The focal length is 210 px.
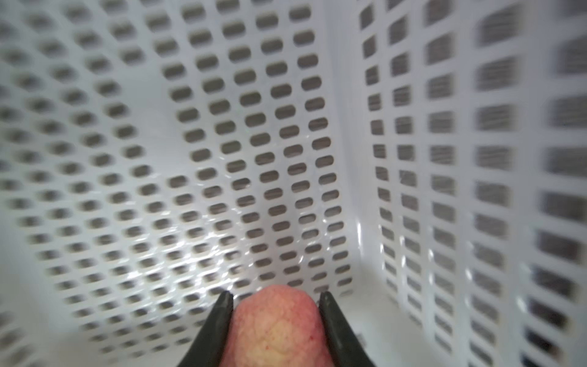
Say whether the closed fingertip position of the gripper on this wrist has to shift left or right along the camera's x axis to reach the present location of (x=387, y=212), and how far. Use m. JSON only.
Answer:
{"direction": "right", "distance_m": 0.055}

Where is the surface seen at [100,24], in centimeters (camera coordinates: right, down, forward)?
(-7.9, -6.5, 8.9)

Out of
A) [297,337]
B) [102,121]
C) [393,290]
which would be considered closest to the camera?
[297,337]

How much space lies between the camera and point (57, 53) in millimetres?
90

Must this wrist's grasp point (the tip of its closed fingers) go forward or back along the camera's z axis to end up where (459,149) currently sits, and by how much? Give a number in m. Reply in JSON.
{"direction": "back", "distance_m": 0.030}

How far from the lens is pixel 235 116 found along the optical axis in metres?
0.102

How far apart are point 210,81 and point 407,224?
0.378 ft

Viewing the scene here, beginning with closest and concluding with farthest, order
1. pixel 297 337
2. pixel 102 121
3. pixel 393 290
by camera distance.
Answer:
pixel 297 337 → pixel 102 121 → pixel 393 290

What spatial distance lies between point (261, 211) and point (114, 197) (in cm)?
7.6

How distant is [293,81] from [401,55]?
0.046m

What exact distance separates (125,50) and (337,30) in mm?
95

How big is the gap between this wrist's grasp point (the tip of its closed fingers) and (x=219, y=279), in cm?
4.9

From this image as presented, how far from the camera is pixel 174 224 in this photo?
0.114 meters

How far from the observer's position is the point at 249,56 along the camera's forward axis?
9.6cm

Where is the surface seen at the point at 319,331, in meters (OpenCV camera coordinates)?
(0.015, 0.054, 0.081)

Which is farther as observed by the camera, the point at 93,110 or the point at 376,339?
the point at 376,339

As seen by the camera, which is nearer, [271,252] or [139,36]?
[139,36]

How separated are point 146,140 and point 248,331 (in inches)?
3.70

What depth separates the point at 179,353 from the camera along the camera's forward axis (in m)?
0.135

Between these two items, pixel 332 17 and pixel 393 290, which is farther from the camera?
pixel 393 290

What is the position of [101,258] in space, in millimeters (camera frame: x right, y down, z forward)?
(-100, 38, 114)

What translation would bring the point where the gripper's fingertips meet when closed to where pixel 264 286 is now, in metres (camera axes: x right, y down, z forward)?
(-0.012, 0.008, 0.033)

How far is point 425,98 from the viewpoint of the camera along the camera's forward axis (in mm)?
70

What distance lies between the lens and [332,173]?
11.4cm

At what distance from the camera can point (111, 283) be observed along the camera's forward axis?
0.118m

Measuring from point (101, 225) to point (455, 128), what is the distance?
162mm

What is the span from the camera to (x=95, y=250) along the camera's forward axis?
0.369 ft
